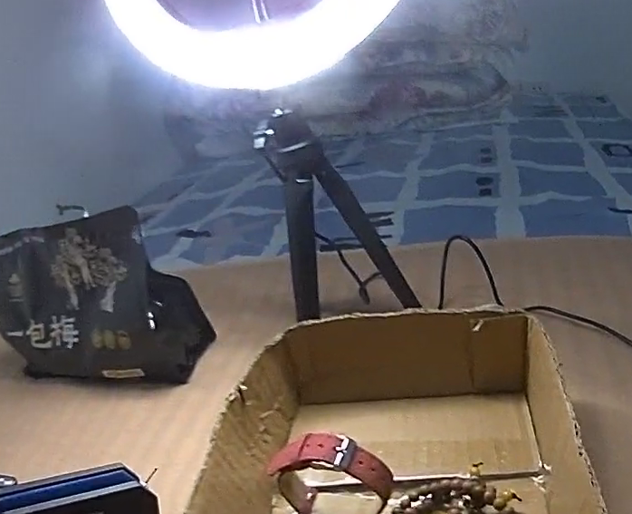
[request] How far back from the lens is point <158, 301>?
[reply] 16.8 inches
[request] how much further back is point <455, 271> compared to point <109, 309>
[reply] 2.8 inches
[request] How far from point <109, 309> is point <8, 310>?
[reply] 6.0 inches
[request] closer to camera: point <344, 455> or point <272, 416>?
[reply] point <344, 455>
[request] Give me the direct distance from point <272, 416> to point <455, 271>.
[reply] 10.0 inches
